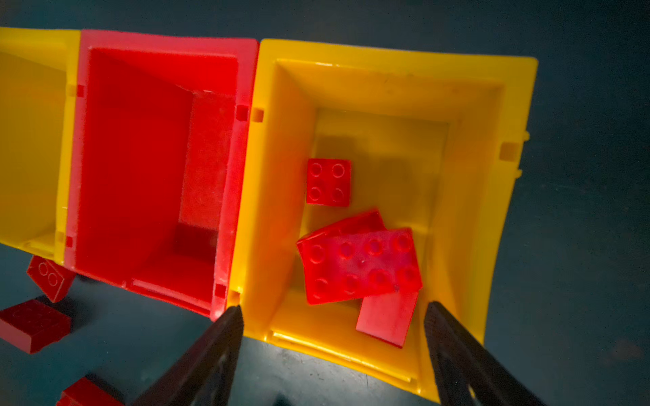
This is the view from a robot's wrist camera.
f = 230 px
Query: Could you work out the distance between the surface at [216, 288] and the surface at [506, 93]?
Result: Close to 15.9 cm.
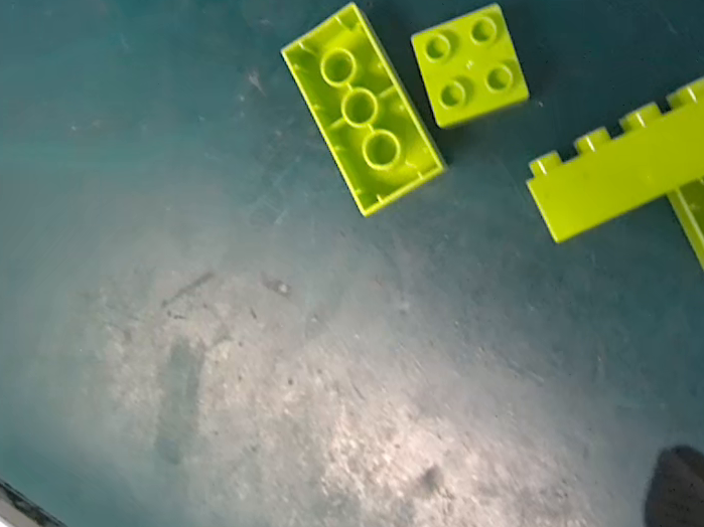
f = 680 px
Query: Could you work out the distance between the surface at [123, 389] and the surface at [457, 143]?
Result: Close to 16.7 cm.
